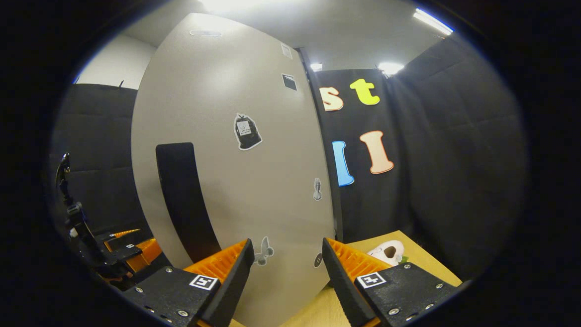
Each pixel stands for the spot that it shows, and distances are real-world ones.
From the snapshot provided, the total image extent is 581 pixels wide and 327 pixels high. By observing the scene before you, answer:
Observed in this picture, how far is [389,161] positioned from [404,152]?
0.447 ft

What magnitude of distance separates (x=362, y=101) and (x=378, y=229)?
0.951m

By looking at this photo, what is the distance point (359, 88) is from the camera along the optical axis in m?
0.974

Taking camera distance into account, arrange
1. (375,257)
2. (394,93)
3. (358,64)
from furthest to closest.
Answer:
1. (358,64)
2. (394,93)
3. (375,257)

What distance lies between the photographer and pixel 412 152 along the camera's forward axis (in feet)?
2.515

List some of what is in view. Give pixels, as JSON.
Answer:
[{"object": "cabinet door", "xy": [246, 185]}]

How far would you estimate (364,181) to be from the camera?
0.837 meters

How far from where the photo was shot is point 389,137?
2.806ft

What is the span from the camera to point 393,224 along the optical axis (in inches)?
29.37

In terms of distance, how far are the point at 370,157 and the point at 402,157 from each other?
0.759 ft

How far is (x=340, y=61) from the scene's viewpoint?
3.669ft

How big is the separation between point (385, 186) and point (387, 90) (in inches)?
31.95

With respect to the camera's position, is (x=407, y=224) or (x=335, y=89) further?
(x=335, y=89)

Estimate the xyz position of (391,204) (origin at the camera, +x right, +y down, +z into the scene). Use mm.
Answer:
(602, 270, 773)

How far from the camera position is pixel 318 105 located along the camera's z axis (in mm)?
352

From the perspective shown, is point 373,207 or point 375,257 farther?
point 373,207

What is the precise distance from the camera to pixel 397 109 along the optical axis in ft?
2.804

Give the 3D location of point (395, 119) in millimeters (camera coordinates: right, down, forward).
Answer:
(715, -348, 864)
